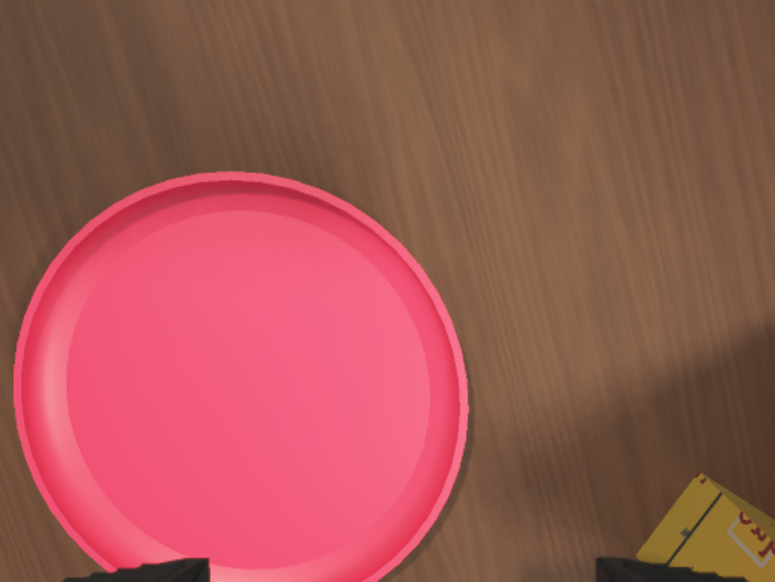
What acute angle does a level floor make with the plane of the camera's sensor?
8 deg.
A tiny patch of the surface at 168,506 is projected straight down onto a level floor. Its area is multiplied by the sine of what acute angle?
90 deg.
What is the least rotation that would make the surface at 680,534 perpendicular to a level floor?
0 deg.
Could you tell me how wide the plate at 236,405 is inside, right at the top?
7 inches.
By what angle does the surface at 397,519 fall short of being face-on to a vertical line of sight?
31 deg.
